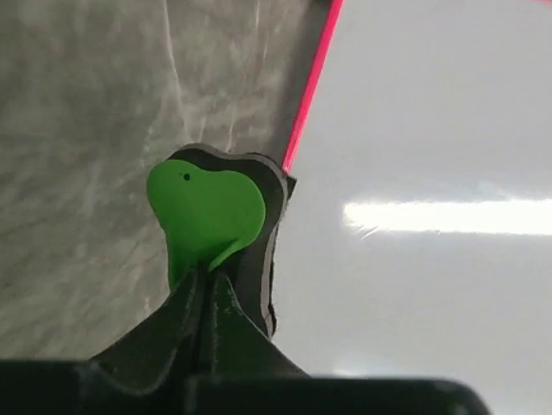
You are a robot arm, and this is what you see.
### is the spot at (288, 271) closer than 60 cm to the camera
yes

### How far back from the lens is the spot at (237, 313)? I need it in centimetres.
About 10.5 cm.

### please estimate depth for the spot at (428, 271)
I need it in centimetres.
I'd say 34.4 cm.

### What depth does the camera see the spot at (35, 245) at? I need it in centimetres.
I'd say 20.9 cm.

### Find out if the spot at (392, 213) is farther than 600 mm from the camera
no

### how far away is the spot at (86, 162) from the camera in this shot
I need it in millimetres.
Estimated at 216 mm.

